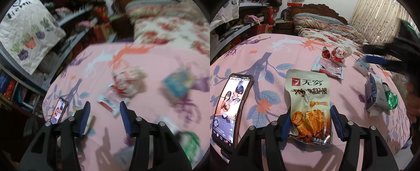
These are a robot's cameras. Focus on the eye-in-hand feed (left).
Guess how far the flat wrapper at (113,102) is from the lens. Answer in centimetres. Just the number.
22.0

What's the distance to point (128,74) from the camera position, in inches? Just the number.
6.9

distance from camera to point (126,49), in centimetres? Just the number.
34.2

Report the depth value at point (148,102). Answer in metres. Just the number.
0.177

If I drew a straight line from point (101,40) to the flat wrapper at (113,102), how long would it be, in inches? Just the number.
57.3

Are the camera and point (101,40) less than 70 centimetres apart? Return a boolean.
False

